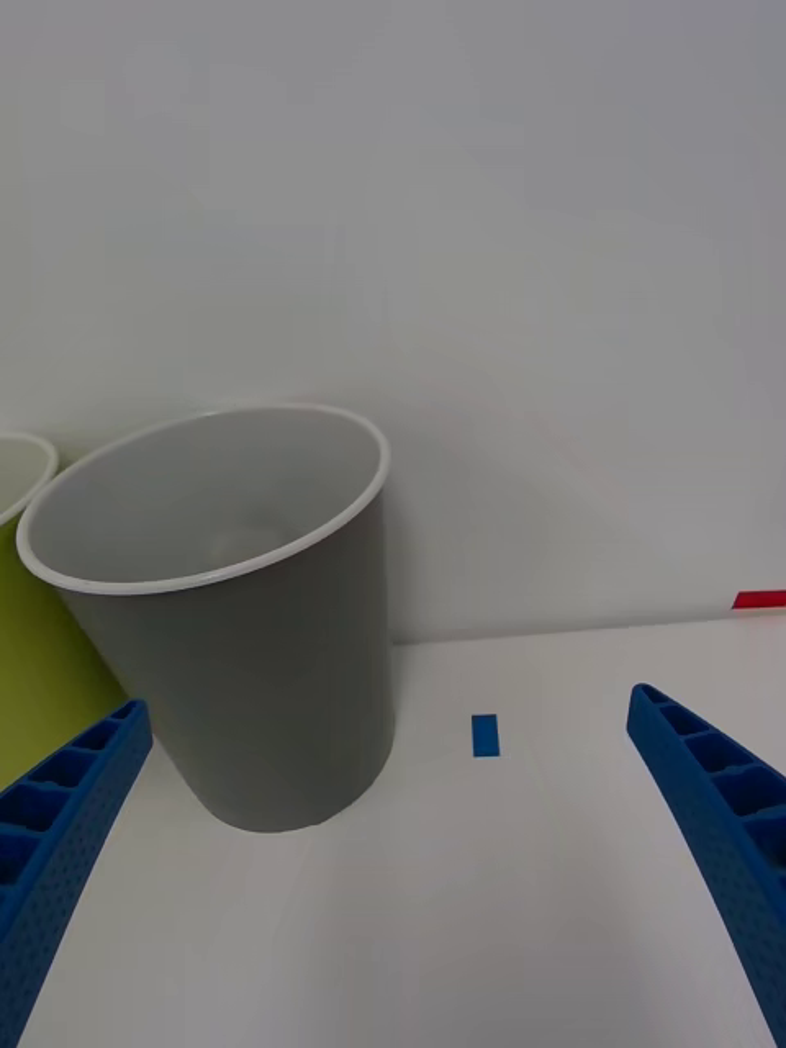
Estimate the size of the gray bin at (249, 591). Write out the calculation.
Actual size ≈ 26.5 cm
Edges: (202, 416), (207, 805)
Size in pixels = √((207 - 202)² + (805 - 416)²) = 389 px
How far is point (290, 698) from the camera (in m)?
0.36
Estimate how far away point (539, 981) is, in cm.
33.4
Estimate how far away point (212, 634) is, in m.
0.31
